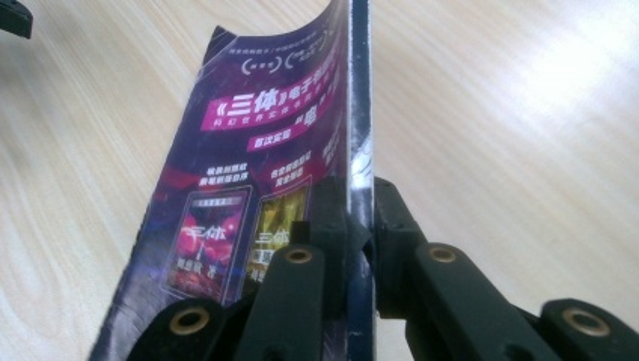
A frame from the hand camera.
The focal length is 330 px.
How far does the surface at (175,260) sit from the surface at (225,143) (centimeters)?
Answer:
roughly 8.0 centimeters
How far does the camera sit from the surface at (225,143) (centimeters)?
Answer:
roughly 21.8 centimeters
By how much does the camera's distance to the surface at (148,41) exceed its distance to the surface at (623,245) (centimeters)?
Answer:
roughly 5.6 centimeters
